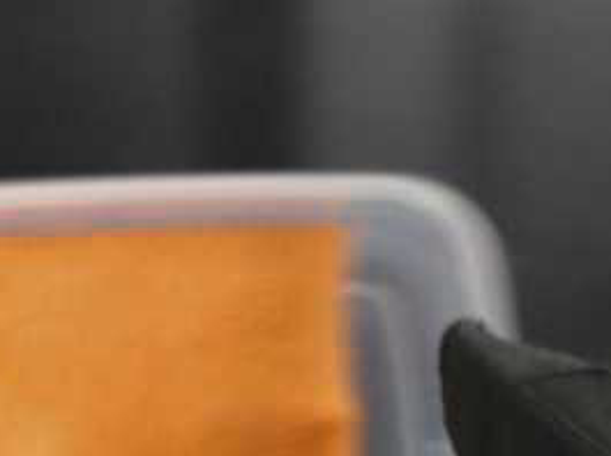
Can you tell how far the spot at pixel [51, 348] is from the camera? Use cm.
From where the picture was taken, the spot at pixel [51, 348] is about 39.4 centimetres away.

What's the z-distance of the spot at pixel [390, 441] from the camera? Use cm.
The depth of the spot at pixel [390, 441] is 41.2 centimetres.

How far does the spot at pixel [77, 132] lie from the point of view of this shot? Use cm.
The spot at pixel [77, 132] appears at a camera distance of 41.4 centimetres.

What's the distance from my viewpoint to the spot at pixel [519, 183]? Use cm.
From the viewpoint of this photo, the spot at pixel [519, 183] is 42.9 centimetres away.

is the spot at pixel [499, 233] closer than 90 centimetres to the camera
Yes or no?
Yes.

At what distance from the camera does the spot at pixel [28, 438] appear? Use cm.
The estimated depth of the spot at pixel [28, 438] from the camera is 38.8 centimetres.

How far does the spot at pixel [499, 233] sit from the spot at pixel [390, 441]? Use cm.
From the spot at pixel [390, 441] to the spot at pixel [499, 233] it is 6.7 centimetres.

